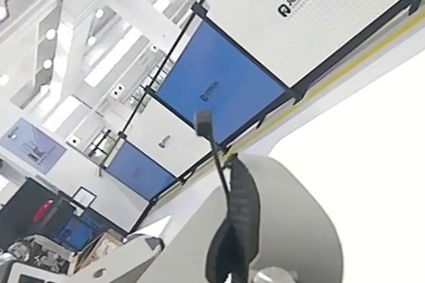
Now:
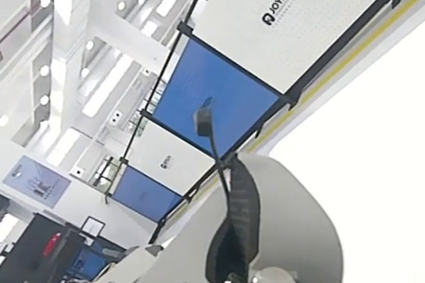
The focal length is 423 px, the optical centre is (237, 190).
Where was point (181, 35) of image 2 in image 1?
[194, 16]
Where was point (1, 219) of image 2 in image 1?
out of view
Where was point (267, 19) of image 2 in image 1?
[282, 10]
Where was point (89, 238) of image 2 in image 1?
[79, 209]
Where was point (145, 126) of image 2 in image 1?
[148, 103]
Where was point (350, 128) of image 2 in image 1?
[360, 136]
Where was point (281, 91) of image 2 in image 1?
[288, 85]
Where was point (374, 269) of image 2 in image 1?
[371, 280]
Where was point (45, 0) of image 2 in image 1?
out of view
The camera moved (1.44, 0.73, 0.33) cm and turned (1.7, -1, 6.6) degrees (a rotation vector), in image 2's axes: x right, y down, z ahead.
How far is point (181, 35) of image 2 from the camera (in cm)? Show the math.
In image 1: (194, 16)
Lens distortion: small
With the camera's turn undone = (194, 16) rotated by (-1.7, 1, -6.6) degrees = (183, 36)
Shift in x = 183 - 181 = 2 px, too small to triangulate
Depth by eye ≈ 329.9 cm
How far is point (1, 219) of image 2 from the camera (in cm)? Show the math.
In image 1: out of view, so can't triangulate
Depth by eye ≈ 557.4 cm
